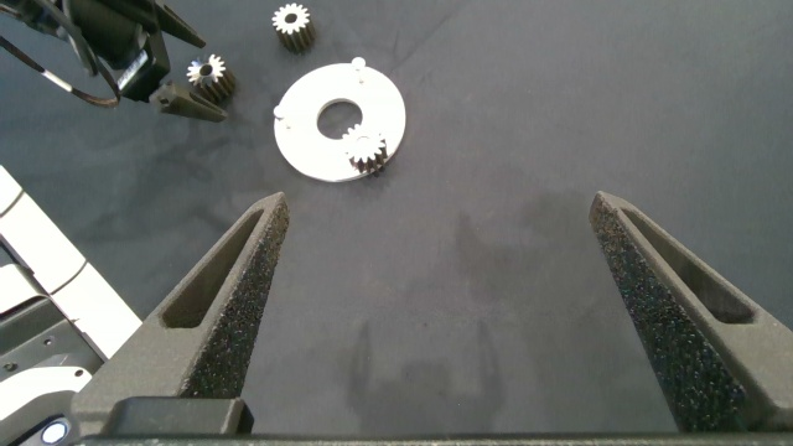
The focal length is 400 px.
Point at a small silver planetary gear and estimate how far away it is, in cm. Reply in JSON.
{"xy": [293, 25], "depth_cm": 44.6}
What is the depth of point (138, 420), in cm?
6.4
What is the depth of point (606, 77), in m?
0.420
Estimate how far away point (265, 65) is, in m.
0.459
